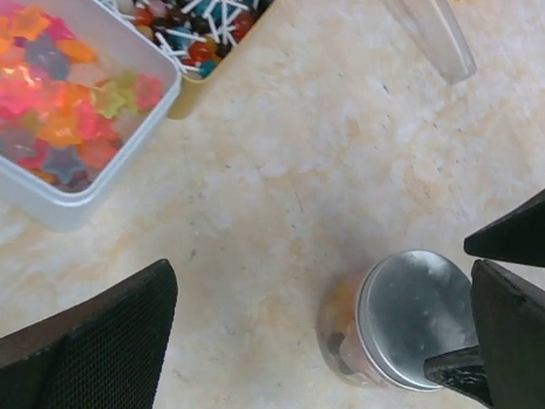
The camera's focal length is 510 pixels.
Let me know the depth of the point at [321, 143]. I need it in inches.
15.1 in.

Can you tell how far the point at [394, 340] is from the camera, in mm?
Around 279 mm.

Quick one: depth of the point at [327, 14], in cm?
42.4 cm or so.

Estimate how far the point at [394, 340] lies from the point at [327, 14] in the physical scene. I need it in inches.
10.9 in

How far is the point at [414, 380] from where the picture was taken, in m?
Roughly 0.278 m.

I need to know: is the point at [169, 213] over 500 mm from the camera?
No

